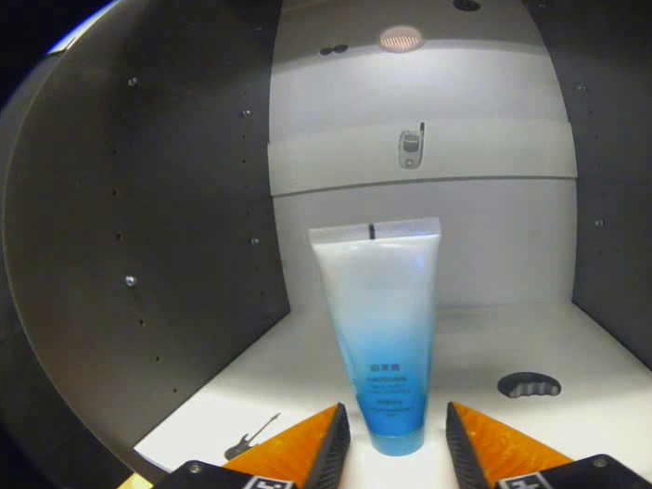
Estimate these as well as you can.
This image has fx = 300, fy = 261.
Range to point (300, 96)? 31.9 cm
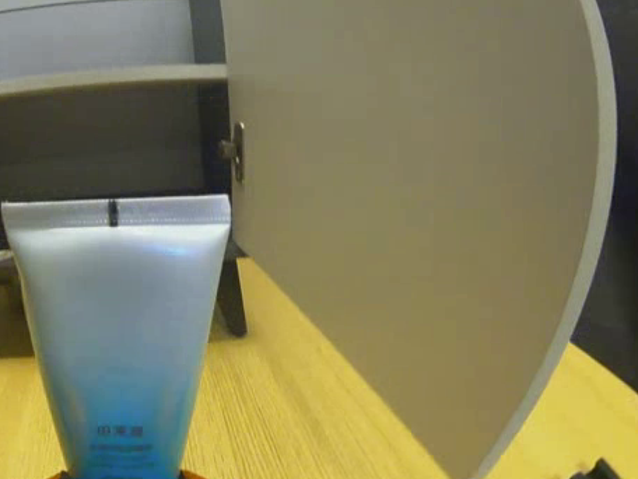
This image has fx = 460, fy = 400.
Range to point (279, 346)? 47.5 cm
